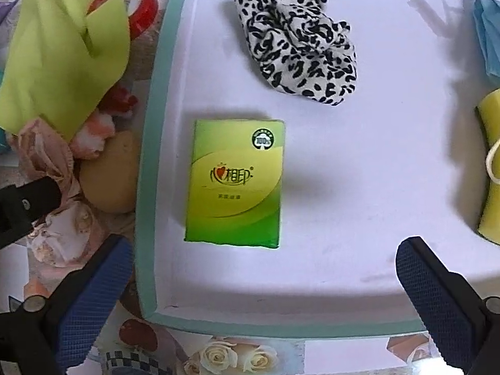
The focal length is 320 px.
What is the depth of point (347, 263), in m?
0.161
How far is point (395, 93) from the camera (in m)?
0.184
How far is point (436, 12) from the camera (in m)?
0.198
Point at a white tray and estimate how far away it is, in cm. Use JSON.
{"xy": [389, 166], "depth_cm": 17.3}
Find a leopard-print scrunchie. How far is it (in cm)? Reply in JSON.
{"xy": [303, 54], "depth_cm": 17.1}
